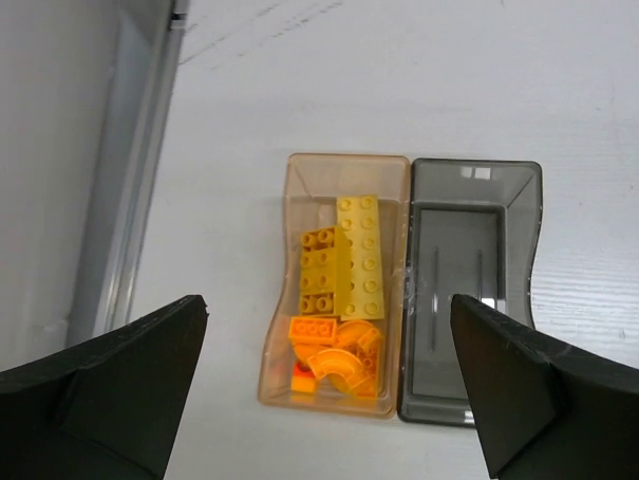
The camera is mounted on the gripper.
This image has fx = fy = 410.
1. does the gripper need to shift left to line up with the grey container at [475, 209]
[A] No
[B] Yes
A
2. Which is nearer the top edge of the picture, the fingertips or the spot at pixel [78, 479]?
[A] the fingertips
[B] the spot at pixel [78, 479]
A
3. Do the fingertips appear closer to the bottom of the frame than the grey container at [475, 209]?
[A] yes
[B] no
A
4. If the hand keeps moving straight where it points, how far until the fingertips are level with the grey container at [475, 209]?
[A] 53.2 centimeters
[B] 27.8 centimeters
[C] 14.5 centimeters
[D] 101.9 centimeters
C
